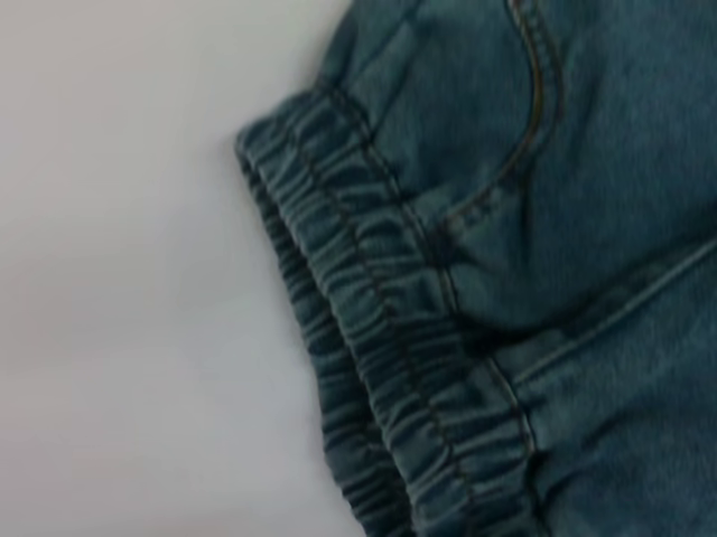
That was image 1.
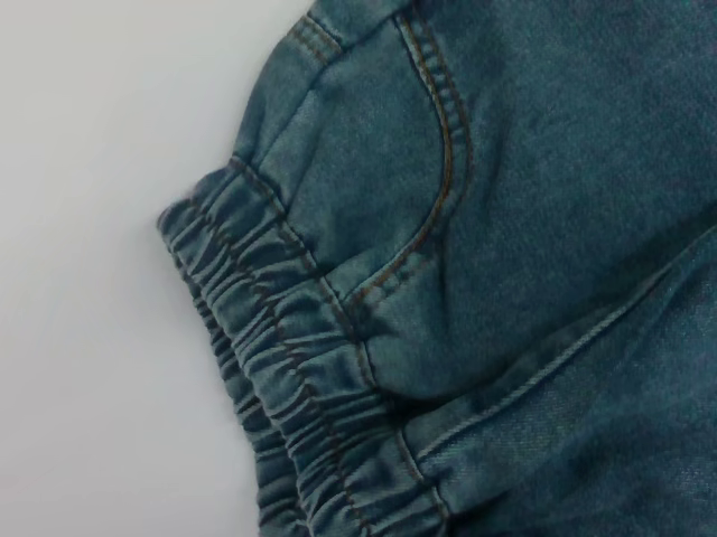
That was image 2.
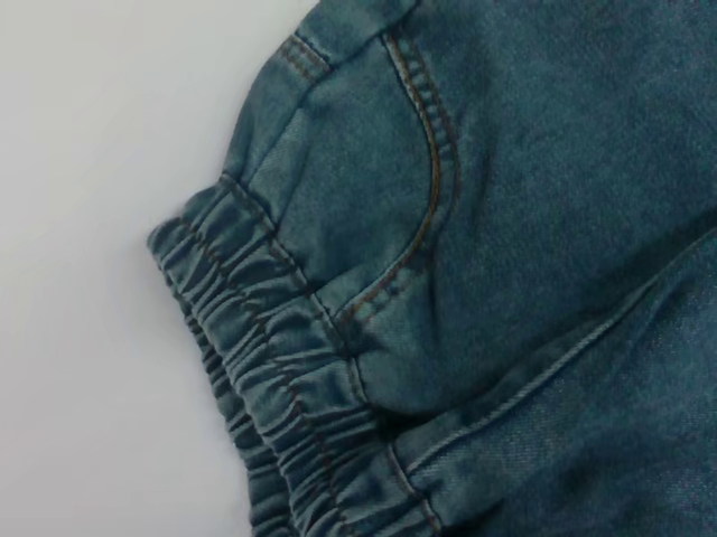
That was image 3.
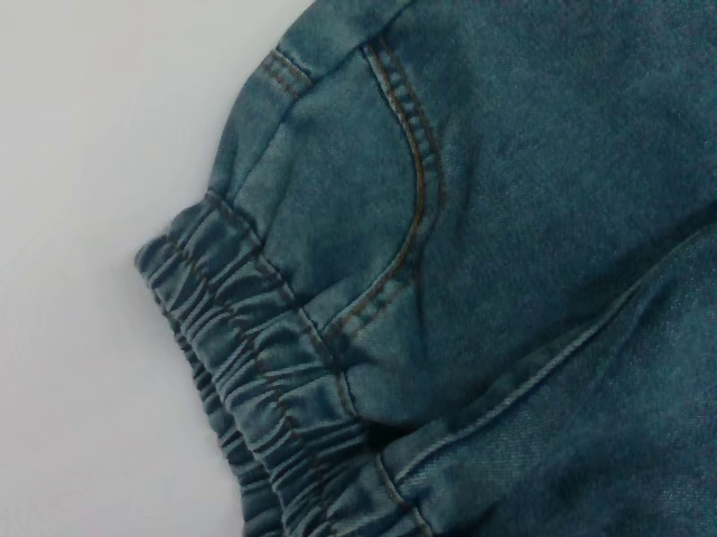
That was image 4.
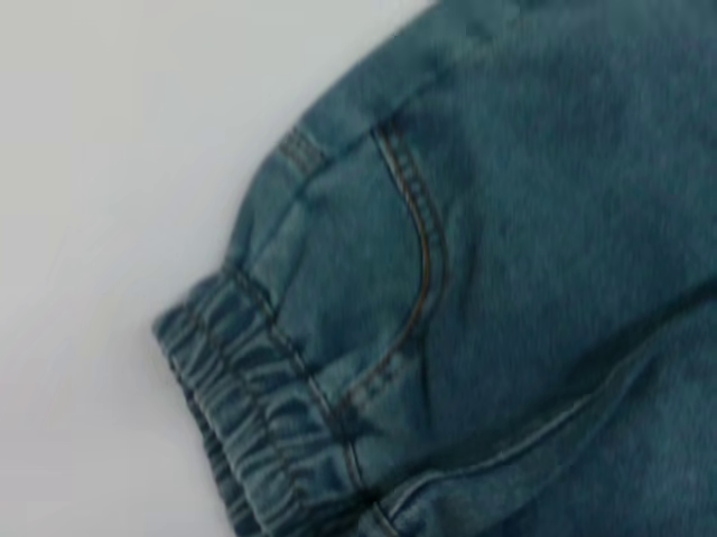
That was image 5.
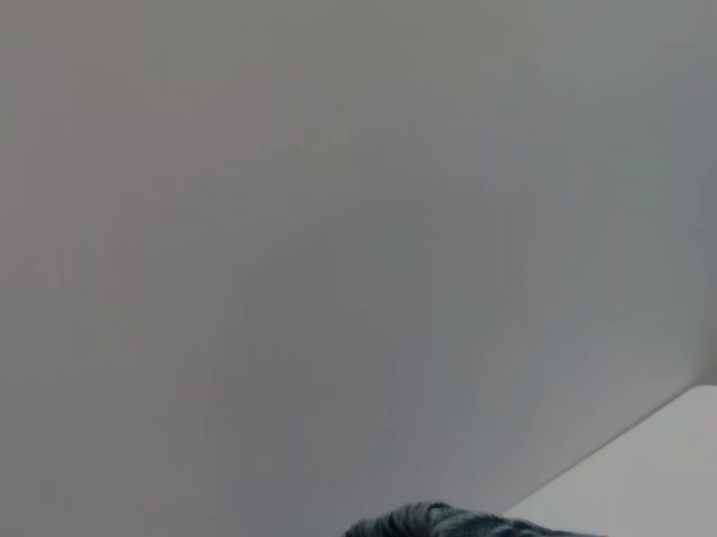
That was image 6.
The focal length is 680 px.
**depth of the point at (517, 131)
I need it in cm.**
46.5cm

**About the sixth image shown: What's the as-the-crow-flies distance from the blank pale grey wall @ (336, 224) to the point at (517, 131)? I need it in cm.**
15.2cm

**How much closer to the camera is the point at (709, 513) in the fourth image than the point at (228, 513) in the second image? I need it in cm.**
4.2cm

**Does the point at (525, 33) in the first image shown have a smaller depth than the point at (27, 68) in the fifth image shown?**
yes

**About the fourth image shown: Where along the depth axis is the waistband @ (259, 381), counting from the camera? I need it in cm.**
24.5cm

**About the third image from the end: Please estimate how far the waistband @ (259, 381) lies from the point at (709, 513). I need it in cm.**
15.3cm

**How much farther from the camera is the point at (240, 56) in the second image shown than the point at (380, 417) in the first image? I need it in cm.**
4.0cm

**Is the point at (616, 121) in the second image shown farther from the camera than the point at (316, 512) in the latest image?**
no

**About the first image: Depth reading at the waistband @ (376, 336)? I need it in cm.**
23.6cm

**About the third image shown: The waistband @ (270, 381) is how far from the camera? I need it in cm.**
24.3cm

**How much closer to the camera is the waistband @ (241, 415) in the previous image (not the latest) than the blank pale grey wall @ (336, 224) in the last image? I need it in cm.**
14.3cm

